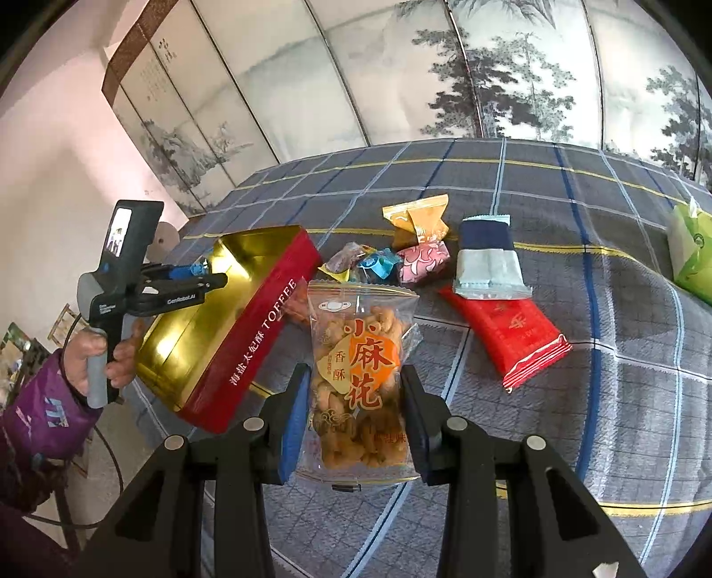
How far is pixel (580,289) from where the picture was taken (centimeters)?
17.5 cm
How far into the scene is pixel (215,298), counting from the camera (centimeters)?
35.8 cm
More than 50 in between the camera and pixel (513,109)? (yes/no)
No
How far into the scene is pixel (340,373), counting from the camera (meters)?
0.107 m
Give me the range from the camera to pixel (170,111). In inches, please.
44.3 in
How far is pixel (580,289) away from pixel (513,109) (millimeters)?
857 mm
